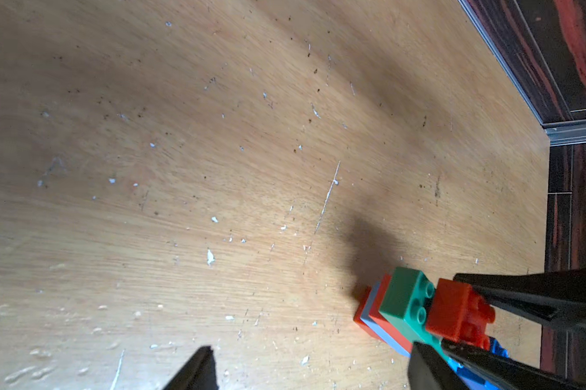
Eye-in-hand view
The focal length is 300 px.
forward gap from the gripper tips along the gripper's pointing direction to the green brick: 83 millimetres
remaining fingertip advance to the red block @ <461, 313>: 65 millimetres
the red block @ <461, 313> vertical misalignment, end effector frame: down 54 millimetres
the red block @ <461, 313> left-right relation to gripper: right
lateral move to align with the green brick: right 68 millimetres
